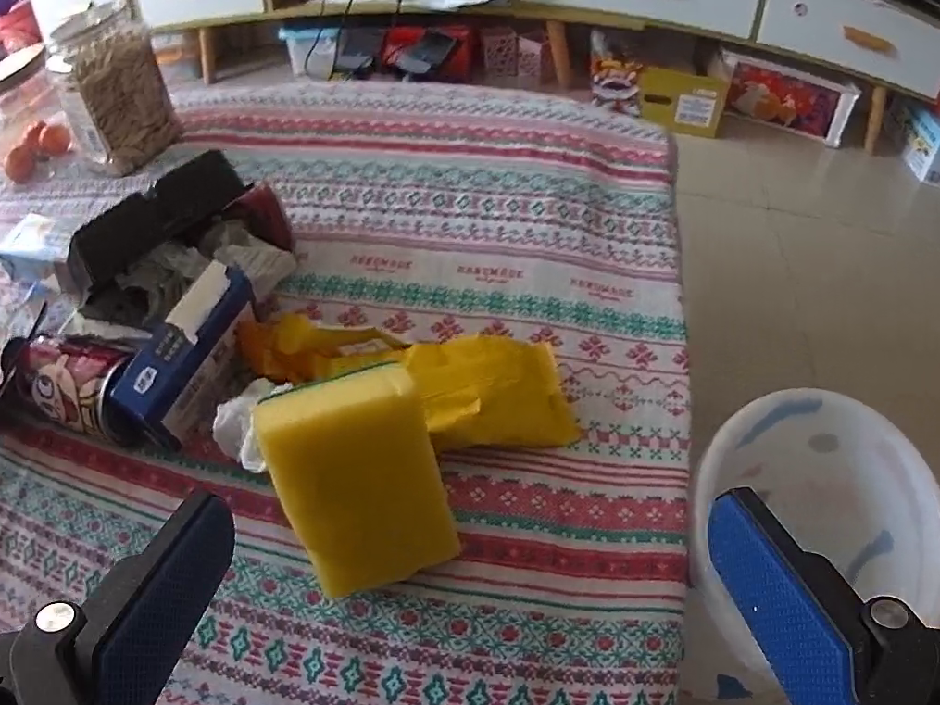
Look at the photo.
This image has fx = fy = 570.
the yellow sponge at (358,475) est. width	5.7 cm.
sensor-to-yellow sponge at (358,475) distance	18.8 cm.
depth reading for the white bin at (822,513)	33.3 cm.
